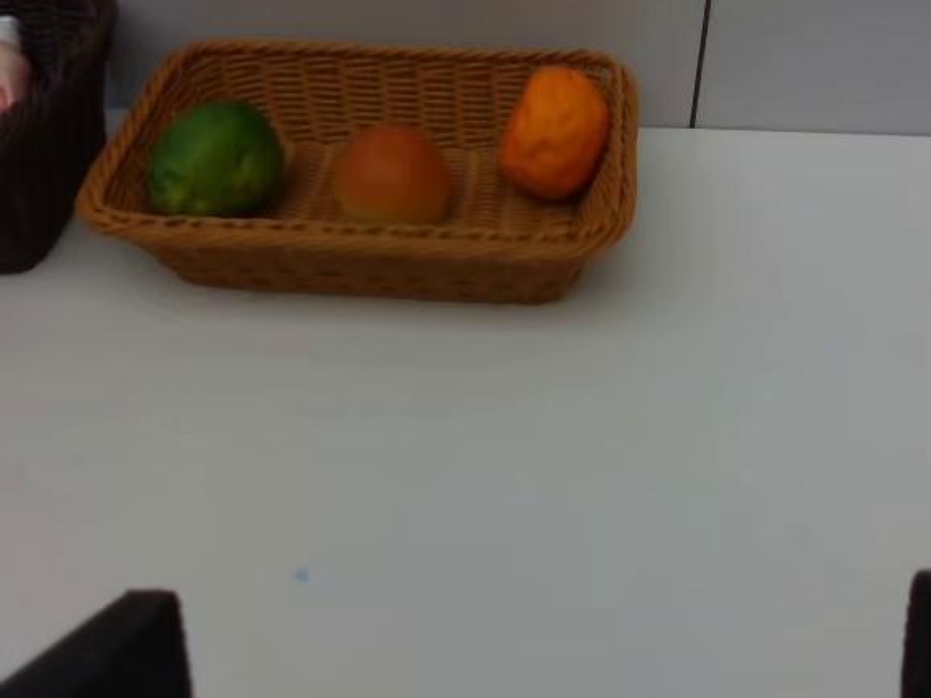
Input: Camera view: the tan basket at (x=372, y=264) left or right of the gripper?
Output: left
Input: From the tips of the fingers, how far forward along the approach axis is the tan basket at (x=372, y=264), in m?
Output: 0.411 m
